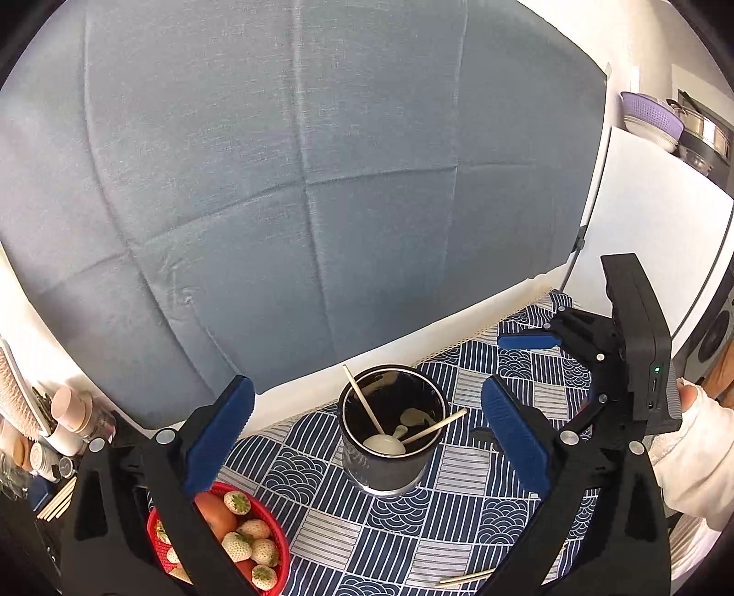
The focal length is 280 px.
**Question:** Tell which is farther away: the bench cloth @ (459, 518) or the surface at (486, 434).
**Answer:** The surface at (486, 434).

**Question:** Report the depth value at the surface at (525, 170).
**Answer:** 39.9 cm.

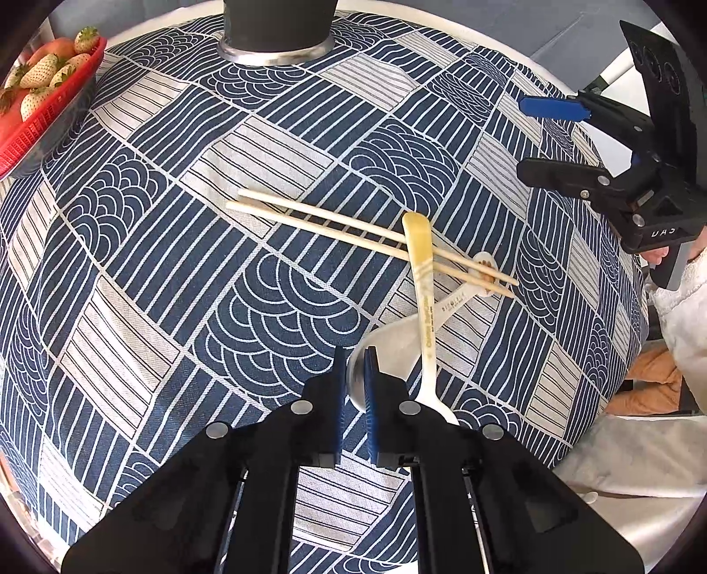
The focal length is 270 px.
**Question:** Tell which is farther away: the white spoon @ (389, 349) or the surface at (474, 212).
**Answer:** The surface at (474, 212).

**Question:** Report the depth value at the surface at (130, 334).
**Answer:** 11.1 cm.

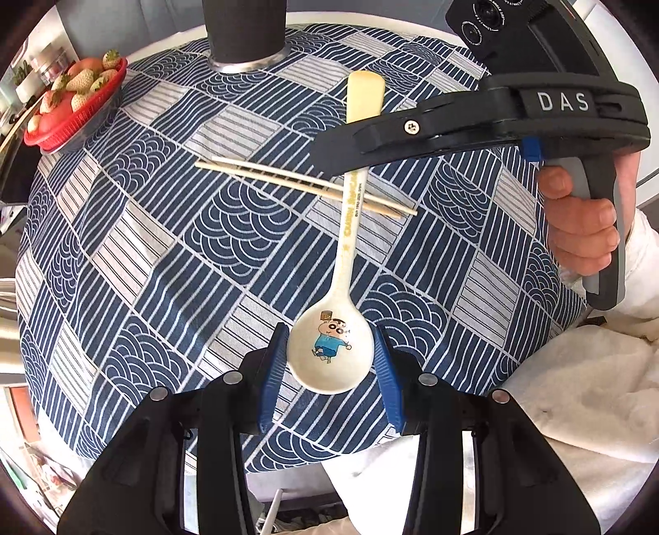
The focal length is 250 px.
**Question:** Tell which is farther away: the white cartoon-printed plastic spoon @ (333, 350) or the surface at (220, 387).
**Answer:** The white cartoon-printed plastic spoon @ (333, 350).

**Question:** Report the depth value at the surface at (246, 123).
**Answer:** 21.6 cm.

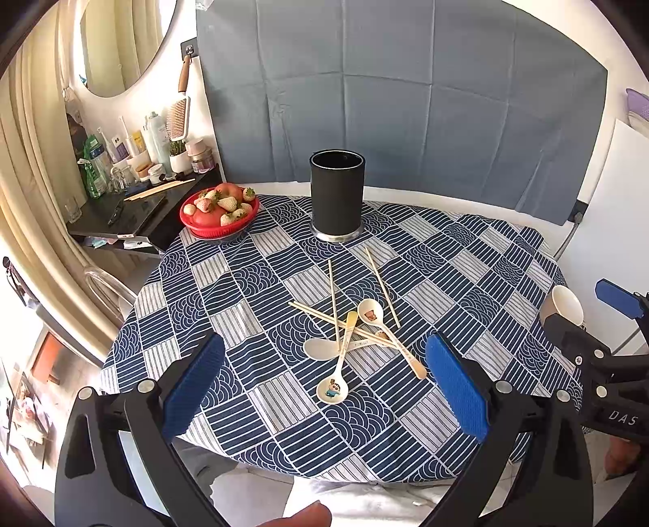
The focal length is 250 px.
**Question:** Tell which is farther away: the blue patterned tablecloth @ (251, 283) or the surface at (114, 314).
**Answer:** The surface at (114, 314).

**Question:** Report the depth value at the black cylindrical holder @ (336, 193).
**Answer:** 44.1 cm.

